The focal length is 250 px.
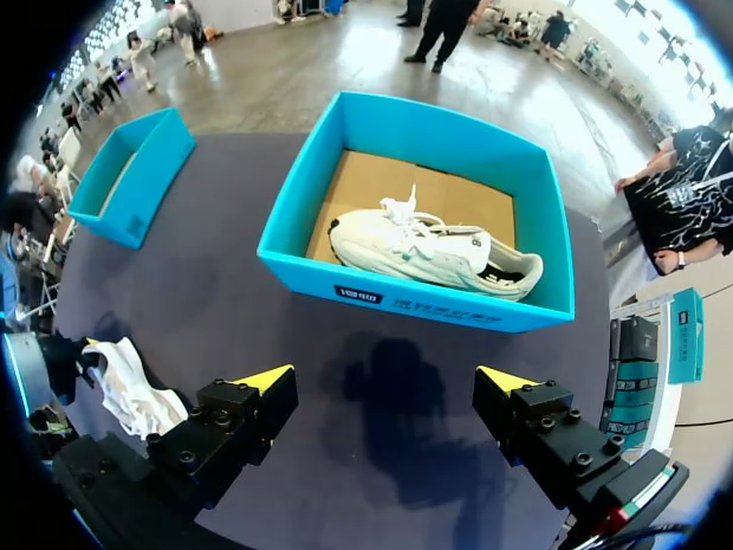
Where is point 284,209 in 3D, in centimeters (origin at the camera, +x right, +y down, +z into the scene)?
(-9.3, -7.3, 26.3)

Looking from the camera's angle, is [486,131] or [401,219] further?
[486,131]

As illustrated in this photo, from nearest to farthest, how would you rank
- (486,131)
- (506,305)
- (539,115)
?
(506,305), (486,131), (539,115)

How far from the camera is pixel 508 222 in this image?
412mm

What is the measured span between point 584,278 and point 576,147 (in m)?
2.705

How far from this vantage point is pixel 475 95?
1.807 meters

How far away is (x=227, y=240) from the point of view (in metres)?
0.389

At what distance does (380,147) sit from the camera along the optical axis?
1.370 ft

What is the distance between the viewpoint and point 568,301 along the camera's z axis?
0.782 ft

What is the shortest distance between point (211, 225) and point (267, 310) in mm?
210

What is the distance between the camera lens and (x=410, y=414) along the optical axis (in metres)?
0.315

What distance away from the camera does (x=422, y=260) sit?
0.287 meters

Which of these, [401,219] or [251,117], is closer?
[401,219]

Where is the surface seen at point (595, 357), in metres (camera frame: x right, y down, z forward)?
(0.476, 0.174, 0.334)

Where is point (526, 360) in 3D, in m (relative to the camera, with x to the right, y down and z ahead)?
(0.267, 0.144, 0.338)

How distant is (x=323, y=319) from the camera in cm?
35.4

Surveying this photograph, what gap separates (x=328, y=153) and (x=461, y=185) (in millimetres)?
254

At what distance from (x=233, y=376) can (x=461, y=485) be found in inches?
15.88

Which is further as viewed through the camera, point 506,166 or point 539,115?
point 539,115

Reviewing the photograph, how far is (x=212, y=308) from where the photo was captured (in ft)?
1.155

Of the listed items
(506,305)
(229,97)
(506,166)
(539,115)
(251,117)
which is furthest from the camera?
(539,115)

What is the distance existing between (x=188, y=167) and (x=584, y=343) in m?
0.962

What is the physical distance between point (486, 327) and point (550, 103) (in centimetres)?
366.9
